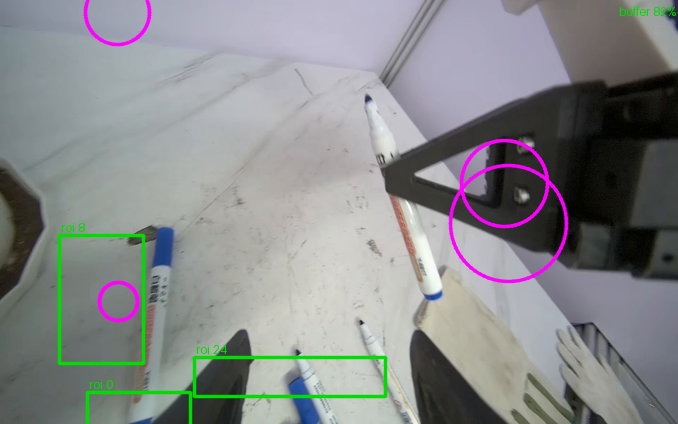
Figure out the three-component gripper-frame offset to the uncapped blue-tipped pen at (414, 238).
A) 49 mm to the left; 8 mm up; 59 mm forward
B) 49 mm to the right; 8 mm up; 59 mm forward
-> B)
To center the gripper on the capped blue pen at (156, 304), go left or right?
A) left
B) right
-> A)
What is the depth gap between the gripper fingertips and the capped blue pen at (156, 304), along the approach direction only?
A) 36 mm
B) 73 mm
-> B)
